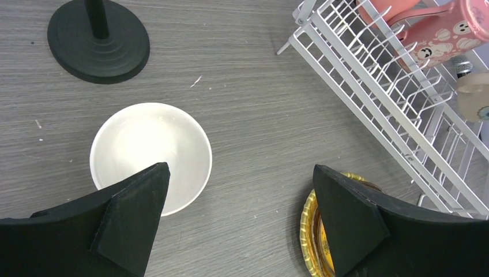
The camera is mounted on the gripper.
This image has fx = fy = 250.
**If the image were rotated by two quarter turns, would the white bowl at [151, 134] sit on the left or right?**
right

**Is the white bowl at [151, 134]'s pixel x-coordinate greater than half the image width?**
no

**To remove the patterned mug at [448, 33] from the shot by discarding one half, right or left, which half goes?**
right

